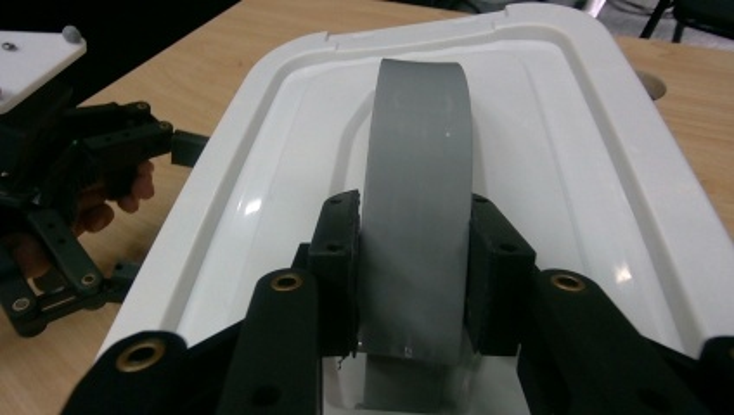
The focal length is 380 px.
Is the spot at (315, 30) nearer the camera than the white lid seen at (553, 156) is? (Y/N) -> N
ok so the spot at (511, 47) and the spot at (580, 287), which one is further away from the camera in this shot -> Farther: the spot at (511, 47)
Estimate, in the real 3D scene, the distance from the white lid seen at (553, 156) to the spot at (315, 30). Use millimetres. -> Roughly 437 millimetres in a straight line.
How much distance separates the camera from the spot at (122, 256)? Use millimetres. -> Roughly 298 millimetres from the viewpoint.
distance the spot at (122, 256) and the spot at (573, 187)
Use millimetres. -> ~319 millimetres
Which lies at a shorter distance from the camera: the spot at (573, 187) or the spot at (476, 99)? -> It's the spot at (573, 187).
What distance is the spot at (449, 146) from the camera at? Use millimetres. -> 97 millimetres or so.
